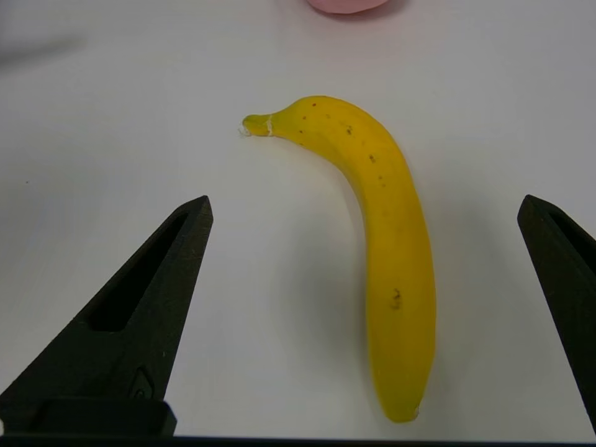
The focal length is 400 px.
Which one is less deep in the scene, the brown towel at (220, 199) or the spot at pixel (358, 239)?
This image doesn't seem to have a brown towel in it.
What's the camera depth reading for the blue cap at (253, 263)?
I don't see a blue cap.
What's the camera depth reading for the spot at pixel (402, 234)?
19.9 centimetres
